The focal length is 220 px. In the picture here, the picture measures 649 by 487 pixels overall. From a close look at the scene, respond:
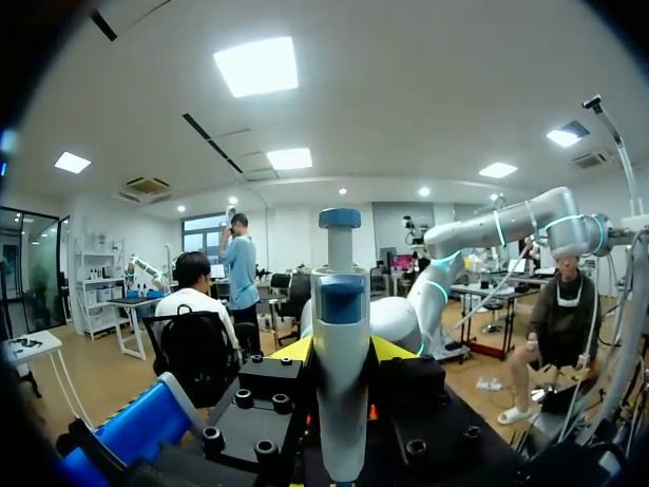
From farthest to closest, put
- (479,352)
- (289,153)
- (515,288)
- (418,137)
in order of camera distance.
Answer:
(289,153)
(418,137)
(479,352)
(515,288)

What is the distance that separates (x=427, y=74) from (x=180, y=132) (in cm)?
256.6

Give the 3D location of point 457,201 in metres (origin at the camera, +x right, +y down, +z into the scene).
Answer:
(3.679, -1.224, 5.393)

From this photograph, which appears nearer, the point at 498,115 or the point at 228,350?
the point at 228,350

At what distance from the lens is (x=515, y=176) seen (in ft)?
10.71

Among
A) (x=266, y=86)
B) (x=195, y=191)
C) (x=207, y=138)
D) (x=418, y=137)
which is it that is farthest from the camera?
(x=195, y=191)

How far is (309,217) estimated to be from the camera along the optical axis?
532.2cm

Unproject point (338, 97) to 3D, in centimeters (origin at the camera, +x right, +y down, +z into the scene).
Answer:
(10.7, -141.2, 183.4)

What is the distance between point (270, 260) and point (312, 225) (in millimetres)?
1301

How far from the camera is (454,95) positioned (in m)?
1.57

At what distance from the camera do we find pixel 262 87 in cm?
148.6

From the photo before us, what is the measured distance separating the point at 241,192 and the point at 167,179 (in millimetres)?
1523

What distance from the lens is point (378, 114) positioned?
2.11m

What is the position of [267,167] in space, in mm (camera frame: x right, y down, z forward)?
(-916, -1211, 3354)

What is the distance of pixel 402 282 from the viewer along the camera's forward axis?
4675 millimetres

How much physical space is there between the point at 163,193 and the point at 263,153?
2.49 meters

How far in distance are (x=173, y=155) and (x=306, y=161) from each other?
1966 mm

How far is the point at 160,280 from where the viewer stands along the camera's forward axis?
6.904ft

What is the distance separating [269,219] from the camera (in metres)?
5.36

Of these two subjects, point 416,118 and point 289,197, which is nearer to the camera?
point 416,118

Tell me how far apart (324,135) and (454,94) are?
1.61 m

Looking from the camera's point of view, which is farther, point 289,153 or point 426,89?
point 289,153

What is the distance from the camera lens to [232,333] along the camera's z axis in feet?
3.87
